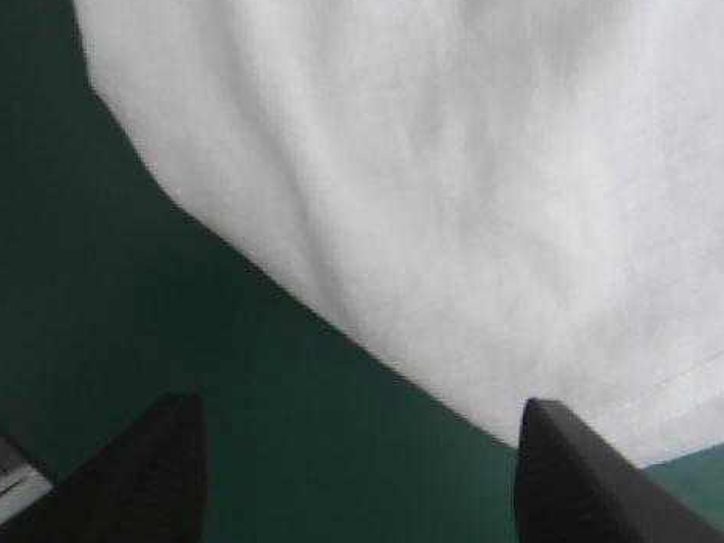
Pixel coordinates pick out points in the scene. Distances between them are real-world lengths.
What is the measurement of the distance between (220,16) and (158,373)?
0.081 m

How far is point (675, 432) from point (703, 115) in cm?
7.2

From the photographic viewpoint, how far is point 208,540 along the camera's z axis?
0.623ft

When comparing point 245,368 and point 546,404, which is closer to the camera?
point 546,404

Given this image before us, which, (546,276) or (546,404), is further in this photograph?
(546,276)

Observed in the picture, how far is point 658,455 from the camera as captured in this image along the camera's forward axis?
0.181 m

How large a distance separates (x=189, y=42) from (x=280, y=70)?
19mm

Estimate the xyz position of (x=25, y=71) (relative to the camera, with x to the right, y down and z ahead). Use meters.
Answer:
(-0.070, -0.042, 0.159)

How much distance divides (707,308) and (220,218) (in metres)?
0.109

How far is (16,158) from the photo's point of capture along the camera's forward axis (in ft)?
0.537

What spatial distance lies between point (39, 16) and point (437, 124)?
0.085 metres

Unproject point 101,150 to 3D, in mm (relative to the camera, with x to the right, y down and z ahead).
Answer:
(-56, -26, 164)

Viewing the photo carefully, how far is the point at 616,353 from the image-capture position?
0.574 feet

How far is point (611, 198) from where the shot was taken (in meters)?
0.166

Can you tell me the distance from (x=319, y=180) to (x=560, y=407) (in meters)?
0.073

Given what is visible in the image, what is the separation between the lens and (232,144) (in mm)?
162

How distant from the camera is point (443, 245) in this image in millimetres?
168

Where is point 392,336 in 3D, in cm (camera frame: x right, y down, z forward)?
(0.7, 1.5, 17.5)

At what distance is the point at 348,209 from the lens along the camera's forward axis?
16.5cm

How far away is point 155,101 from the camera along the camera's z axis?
6.27 inches
